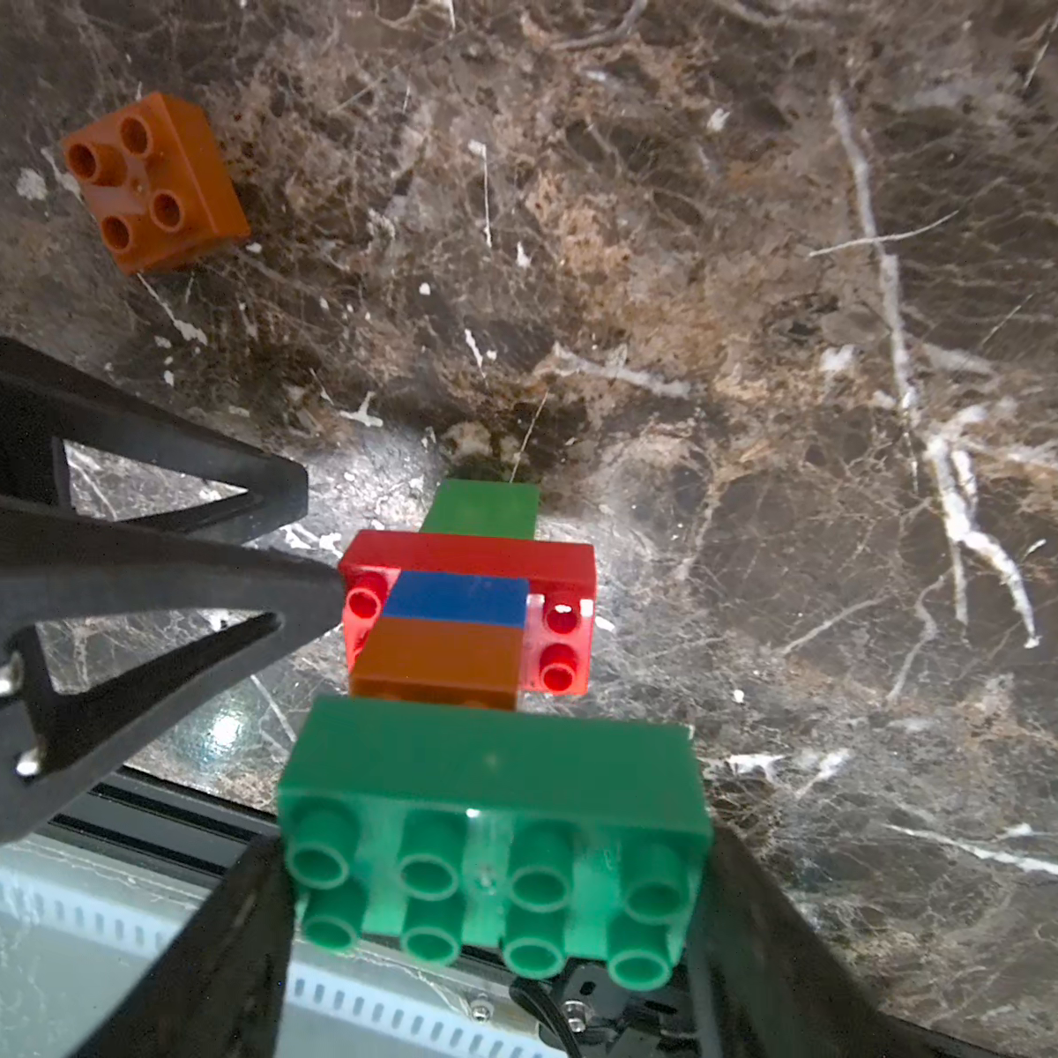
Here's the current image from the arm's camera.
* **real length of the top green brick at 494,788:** 6.3 cm.
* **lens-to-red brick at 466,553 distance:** 14.9 cm.
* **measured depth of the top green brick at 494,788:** 8.8 cm.
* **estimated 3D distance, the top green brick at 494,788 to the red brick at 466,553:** 6.8 cm.
